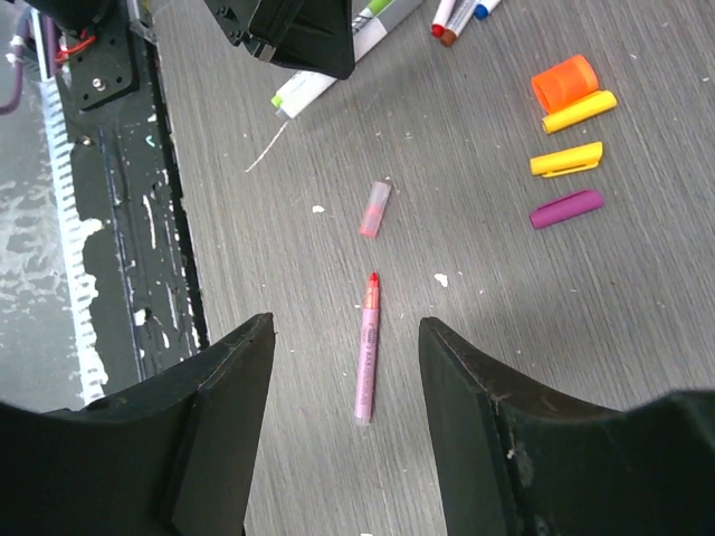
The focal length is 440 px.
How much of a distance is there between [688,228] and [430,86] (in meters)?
0.19

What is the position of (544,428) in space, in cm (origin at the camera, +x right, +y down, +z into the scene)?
(2.4, 1.9, 5.4)

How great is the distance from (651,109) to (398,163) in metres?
0.16

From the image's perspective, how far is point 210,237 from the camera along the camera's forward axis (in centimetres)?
36.0

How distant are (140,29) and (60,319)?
276 millimetres

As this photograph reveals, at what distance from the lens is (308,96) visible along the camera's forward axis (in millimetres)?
334

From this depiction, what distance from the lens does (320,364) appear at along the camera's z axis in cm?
32.1

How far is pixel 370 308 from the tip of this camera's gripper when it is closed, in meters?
0.15

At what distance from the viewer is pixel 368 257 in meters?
0.32

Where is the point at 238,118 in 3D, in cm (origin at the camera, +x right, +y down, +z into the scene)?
(-9.3, -12.7, 36.1)

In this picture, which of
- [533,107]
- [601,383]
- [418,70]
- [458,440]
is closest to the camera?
[458,440]

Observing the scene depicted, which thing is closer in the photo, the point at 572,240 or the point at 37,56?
the point at 572,240

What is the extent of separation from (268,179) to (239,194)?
0.092ft

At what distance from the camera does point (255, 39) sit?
8.25 inches

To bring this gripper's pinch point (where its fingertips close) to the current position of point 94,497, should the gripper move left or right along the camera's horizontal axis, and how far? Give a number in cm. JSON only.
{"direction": "left", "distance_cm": 2.9}

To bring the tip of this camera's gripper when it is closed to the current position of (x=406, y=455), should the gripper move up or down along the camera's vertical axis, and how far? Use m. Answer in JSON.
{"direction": "down", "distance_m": 0.106}

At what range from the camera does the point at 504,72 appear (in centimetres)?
29.7

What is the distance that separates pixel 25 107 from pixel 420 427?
0.48 meters

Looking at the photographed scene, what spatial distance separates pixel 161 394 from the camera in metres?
0.08

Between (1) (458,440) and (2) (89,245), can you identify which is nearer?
(1) (458,440)

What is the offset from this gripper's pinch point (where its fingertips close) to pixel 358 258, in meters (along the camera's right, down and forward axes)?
(0.007, -0.028, 0.170)

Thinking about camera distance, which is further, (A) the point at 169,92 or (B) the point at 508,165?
(A) the point at 169,92

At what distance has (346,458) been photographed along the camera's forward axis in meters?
0.31

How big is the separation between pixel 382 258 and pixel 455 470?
22.1 centimetres

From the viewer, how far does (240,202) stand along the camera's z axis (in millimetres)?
353

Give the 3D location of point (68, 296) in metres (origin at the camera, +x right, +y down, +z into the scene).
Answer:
(-0.259, 0.021, 0.399)

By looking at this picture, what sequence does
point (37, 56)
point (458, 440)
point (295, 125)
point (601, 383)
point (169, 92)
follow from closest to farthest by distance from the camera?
1. point (458, 440)
2. point (601, 383)
3. point (295, 125)
4. point (169, 92)
5. point (37, 56)
